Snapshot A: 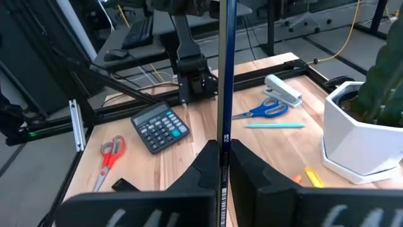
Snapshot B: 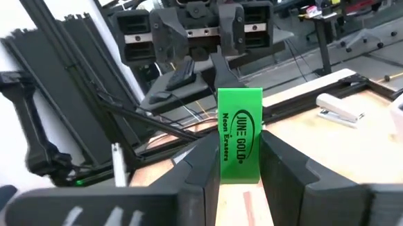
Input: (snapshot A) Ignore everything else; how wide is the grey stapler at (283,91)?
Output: 2.0 in
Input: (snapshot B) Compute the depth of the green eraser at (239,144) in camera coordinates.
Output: 4.0 in
